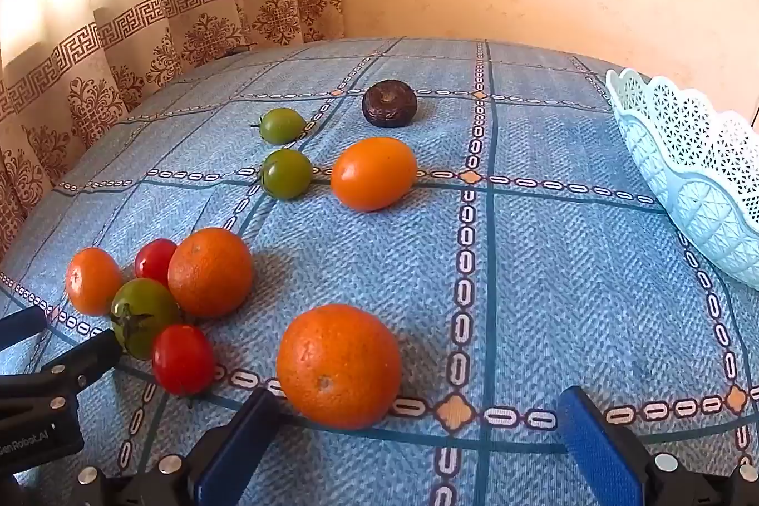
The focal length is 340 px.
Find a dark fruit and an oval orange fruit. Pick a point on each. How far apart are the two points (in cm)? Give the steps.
Dark fruit: at (388, 103), depth ≈ 20.9 cm
Oval orange fruit: at (339, 367), depth ≈ 8.9 cm
Offset in the image plane ≈ 15.2 cm
Depth offset = 20.9 - 8.9 = 12.0 cm
Total distance = √(offset in the image plane² + depth offset²) = √(15.2² + 12.0²) = 19.4 cm
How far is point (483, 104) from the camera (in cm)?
24.1
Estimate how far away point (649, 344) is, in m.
0.116
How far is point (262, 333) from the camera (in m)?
0.129
